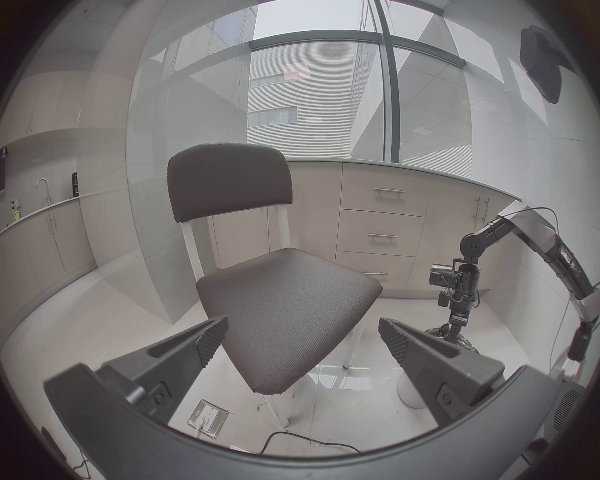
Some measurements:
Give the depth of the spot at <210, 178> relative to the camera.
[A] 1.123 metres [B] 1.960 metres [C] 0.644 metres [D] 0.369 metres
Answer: D
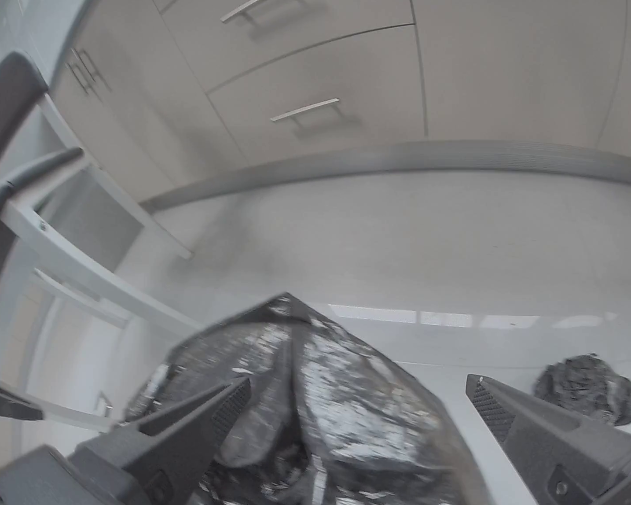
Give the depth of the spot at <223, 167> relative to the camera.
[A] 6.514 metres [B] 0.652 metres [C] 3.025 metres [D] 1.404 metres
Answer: B
